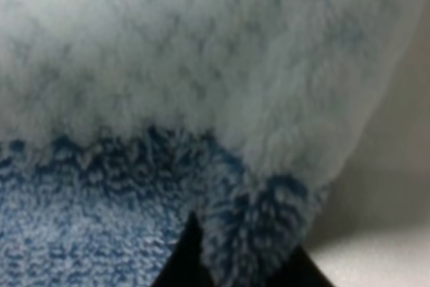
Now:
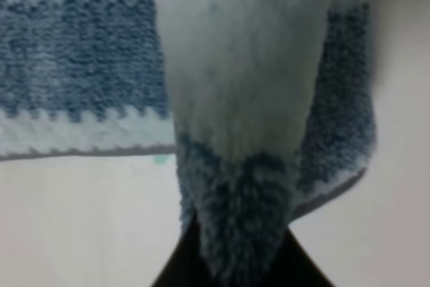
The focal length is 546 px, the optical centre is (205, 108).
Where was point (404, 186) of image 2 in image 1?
out of view
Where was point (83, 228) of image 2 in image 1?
out of view
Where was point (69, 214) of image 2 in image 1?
out of view
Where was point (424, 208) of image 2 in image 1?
out of view
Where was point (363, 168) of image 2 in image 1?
out of view
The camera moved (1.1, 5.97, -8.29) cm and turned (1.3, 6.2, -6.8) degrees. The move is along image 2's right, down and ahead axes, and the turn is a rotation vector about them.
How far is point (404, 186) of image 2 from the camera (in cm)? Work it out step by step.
In image 1: out of view, so can't triangulate
Depth by eye ≈ 19.9 cm
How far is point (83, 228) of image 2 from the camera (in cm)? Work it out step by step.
In image 1: out of view, so can't triangulate
Depth by eye ≈ 21.5 cm
